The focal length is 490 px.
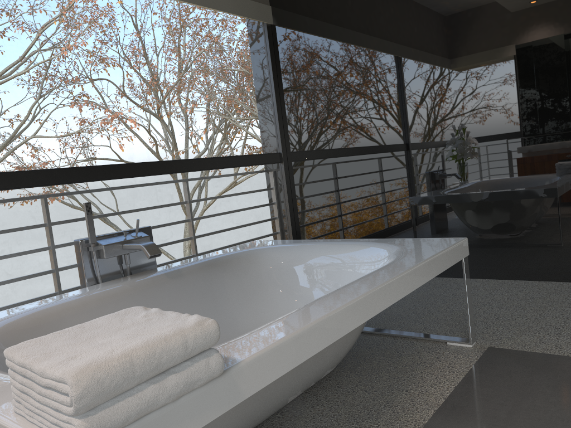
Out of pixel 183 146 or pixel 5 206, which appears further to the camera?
pixel 183 146

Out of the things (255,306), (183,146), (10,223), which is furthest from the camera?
(183,146)

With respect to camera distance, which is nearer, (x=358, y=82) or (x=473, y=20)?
(x=473, y=20)

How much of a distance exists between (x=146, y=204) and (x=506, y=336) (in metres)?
3.41

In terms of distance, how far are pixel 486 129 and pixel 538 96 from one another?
1.20 ft

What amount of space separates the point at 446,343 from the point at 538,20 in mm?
2070

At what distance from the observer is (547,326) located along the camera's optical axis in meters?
2.44

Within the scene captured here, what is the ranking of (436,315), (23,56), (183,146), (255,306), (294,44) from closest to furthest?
(255,306) < (436,315) < (294,44) < (183,146) < (23,56)

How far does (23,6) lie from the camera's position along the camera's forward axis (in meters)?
4.29

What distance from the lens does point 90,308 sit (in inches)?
79.9

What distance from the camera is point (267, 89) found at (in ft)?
28.5

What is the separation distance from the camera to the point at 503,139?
3253 millimetres

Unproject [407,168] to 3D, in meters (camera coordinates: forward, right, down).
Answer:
(3.69, 0.91, -0.30)

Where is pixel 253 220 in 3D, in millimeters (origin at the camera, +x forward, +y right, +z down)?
(5841, -379, 141)

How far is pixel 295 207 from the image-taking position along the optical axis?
437 cm

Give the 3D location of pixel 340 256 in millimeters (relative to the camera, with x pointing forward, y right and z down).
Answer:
(2533, 284, 244)

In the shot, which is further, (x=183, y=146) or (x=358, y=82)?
(x=183, y=146)

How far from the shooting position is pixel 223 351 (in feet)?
3.85

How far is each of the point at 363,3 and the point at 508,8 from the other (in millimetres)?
1049

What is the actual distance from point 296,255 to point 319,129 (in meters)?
1.71

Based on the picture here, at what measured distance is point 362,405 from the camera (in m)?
1.87

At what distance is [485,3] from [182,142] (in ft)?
10.3

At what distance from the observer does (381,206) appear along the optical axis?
386 cm
